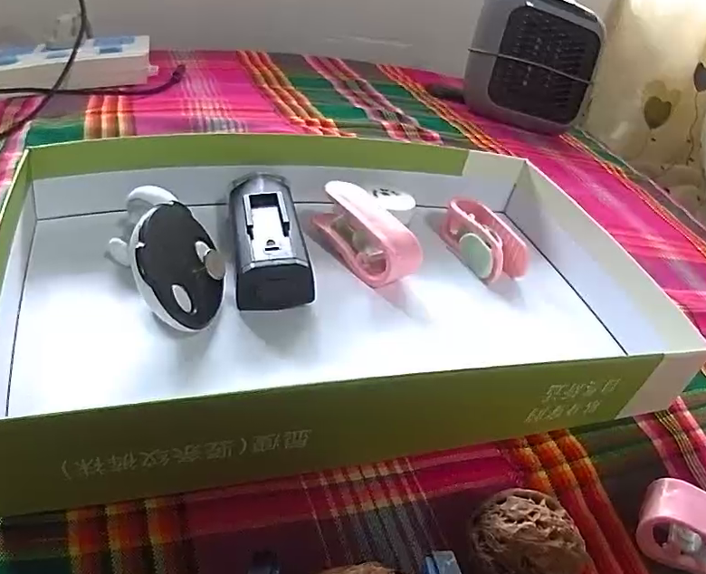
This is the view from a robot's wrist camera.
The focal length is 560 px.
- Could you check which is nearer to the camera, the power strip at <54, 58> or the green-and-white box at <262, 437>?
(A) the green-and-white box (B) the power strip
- (A) the green-and-white box
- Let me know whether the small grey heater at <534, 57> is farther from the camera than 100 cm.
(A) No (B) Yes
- (A) No
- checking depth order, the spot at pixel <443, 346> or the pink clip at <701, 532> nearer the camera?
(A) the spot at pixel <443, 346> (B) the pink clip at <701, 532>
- (B) the pink clip at <701, 532>
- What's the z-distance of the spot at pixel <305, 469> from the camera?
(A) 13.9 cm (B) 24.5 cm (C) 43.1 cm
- (A) 13.9 cm
